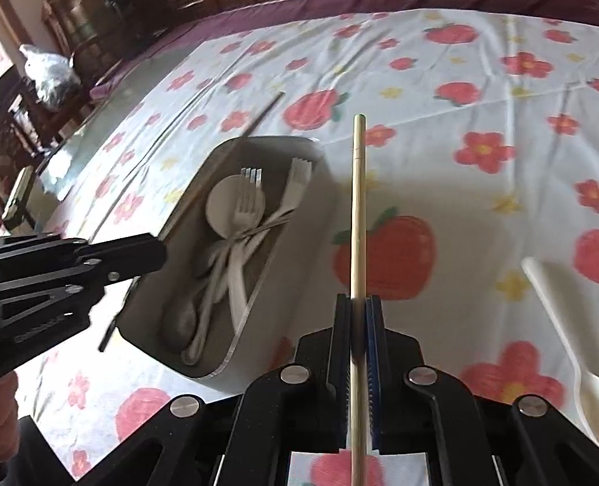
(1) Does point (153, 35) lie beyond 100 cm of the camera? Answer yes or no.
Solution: yes
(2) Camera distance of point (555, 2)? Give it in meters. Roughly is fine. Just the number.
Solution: 0.58
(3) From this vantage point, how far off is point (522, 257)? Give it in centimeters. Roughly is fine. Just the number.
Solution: 22
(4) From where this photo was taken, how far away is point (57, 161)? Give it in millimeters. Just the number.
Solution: 699
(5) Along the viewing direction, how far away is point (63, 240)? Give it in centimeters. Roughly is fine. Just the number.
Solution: 18
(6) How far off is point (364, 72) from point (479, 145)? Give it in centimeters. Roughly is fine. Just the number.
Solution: 20
